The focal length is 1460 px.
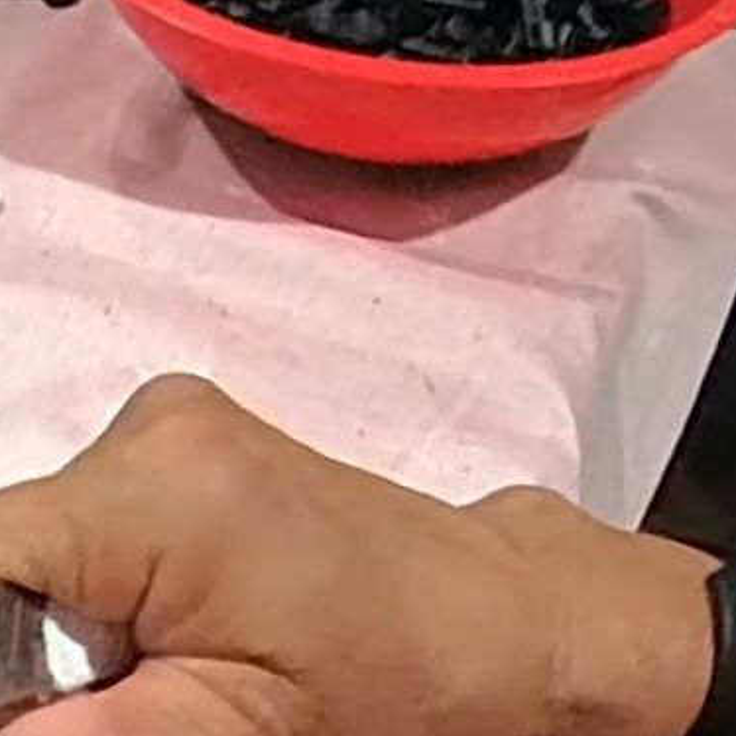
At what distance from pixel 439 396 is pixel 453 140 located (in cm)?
9.2

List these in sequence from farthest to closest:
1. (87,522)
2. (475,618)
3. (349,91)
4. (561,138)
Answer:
1. (561,138)
2. (349,91)
3. (475,618)
4. (87,522)

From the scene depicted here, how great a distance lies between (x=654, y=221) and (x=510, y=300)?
3.57 inches

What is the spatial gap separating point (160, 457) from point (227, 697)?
0.127 feet

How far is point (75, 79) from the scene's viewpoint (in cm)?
52.6

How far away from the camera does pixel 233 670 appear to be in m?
0.229

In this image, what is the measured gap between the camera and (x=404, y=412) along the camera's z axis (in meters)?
0.429

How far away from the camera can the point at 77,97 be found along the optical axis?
0.519 m

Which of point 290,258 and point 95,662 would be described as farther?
point 290,258

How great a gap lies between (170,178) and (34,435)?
123 millimetres

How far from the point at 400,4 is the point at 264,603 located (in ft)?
1.037

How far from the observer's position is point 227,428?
24.3cm

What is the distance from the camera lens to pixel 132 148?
0.503 meters

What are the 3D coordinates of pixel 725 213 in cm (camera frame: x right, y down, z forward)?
(13.1, -5.7, 54.2)

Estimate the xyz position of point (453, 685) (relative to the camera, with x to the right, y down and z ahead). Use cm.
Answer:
(1.4, 5.3, 24.9)

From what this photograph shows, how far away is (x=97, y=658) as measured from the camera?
23.8 cm

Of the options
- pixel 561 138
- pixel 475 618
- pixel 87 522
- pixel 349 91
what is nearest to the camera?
pixel 87 522

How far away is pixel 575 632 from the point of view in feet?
0.881

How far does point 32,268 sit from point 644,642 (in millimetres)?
246

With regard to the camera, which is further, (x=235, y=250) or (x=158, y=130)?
(x=158, y=130)

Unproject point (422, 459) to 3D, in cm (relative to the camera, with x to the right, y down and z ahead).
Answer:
(1.5, 2.6, 41.9)

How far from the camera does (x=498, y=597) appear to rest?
263 millimetres

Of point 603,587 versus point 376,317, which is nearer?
point 603,587
